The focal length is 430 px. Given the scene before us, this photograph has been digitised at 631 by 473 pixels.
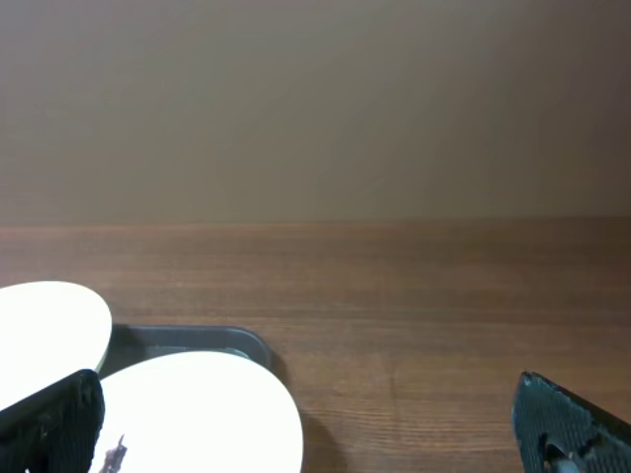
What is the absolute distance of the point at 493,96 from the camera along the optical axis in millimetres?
548

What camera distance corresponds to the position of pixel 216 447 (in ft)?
0.918

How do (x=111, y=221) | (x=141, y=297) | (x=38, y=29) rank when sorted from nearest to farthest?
1. (x=141, y=297)
2. (x=38, y=29)
3. (x=111, y=221)

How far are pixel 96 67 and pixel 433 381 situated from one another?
533mm

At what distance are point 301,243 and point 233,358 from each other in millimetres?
273

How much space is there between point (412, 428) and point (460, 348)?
0.332ft

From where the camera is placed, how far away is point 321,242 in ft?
1.866

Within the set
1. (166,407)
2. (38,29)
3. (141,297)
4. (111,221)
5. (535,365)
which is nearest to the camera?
(166,407)

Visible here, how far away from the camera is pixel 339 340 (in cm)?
38.8

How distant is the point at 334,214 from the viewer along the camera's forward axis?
625 mm

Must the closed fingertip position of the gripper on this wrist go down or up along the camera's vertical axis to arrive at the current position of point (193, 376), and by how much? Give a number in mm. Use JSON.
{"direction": "down", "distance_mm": 68}

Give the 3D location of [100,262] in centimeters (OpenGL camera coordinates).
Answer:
(-27.1, -3.2, -53.1)

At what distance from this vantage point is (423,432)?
0.298 m

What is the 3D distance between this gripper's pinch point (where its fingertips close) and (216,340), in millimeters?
303

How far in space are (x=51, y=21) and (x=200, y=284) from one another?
1.217 feet

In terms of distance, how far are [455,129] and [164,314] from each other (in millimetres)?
427

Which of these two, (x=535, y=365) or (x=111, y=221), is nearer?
(x=535, y=365)

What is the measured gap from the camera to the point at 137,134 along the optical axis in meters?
0.572

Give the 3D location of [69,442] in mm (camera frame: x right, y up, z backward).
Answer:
(-48, -40, -82)

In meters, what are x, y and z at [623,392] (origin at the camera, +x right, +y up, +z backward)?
(0.236, -0.119, -0.328)

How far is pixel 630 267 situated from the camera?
49.4 centimetres

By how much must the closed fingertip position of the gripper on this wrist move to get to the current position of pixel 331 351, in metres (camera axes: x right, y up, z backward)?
(0.016, -0.066, -0.281)

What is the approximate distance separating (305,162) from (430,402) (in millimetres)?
365

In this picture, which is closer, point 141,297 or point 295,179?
point 141,297

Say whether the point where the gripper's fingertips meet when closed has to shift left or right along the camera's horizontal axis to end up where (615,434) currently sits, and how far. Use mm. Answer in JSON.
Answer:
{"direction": "right", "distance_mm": 48}

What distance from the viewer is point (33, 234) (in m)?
0.609

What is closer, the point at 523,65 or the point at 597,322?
the point at 597,322
